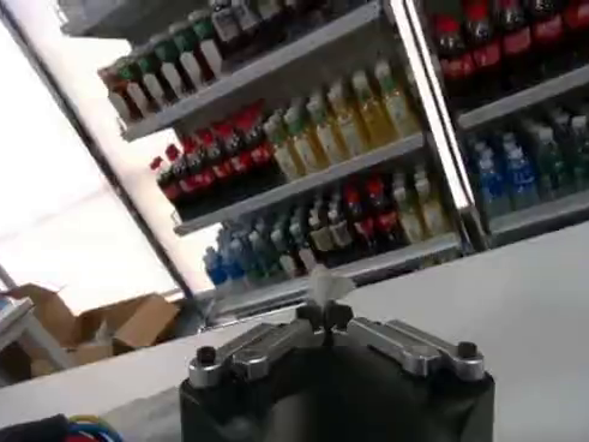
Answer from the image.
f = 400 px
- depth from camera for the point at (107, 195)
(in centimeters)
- Around 224.6 centimeters.
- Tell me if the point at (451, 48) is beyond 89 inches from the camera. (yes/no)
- no
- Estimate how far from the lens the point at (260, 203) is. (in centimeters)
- It's roughly 128.6 centimeters from the lens.
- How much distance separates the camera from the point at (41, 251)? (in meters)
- Its depth is about 2.566 meters.
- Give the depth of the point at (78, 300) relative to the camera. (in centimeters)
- That's 269.3 centimeters.
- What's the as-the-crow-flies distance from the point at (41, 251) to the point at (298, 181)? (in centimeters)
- It's about 212.0 centimeters.
